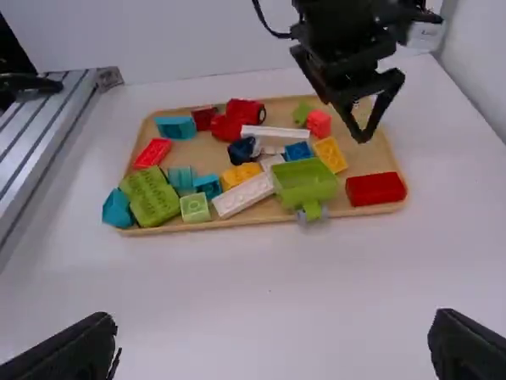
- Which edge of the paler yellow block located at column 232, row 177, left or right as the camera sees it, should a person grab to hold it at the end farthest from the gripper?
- left
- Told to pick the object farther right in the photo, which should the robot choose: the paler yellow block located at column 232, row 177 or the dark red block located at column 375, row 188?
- the dark red block
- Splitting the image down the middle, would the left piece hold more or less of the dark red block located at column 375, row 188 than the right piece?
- less
